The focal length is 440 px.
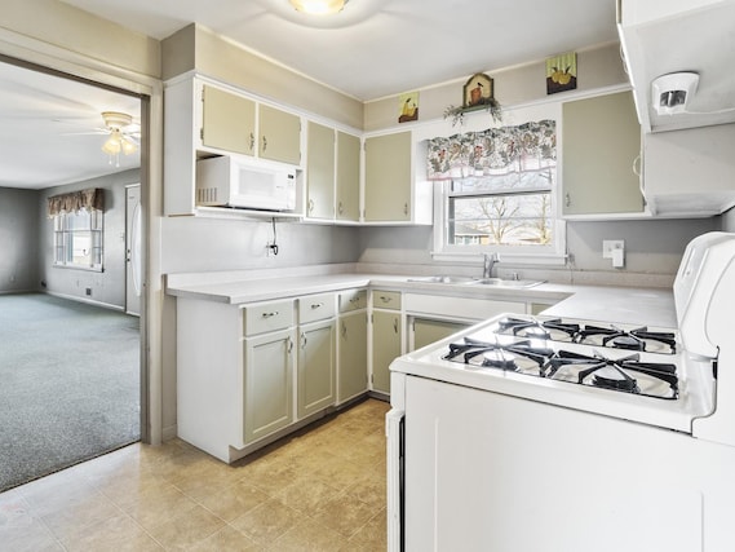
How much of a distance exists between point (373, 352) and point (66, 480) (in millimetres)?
1934

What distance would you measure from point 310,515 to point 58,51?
250cm

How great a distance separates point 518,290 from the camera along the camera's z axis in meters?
2.59

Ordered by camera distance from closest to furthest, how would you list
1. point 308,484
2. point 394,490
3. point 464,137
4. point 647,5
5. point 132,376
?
point 647,5 < point 394,490 < point 308,484 < point 464,137 < point 132,376

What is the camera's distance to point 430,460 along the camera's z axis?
107 centimetres

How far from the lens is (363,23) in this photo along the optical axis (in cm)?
238

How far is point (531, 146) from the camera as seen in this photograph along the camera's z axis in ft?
9.72

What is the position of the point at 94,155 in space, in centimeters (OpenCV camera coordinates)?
(-383, -169, 614)

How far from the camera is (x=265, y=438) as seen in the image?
8.20 ft

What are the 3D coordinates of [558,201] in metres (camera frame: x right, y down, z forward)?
(1.22, -0.48, 2.78)

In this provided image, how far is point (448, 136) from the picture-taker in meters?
3.26

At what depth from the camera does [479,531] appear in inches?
39.5

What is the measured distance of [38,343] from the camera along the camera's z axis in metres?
4.94

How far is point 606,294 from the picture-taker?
2441 mm

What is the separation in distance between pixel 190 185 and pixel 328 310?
44.5 inches

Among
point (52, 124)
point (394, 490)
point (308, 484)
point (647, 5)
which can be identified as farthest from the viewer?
point (52, 124)

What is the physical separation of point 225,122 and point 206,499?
2.02 metres

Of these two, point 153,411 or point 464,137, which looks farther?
point 464,137

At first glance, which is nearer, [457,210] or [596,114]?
[596,114]

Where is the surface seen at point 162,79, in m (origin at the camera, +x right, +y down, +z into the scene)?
(-1.20, -1.15, 2.56)

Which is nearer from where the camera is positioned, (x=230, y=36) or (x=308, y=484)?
(x=308, y=484)

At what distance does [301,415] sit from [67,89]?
10.5 feet

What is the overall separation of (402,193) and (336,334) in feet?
4.13
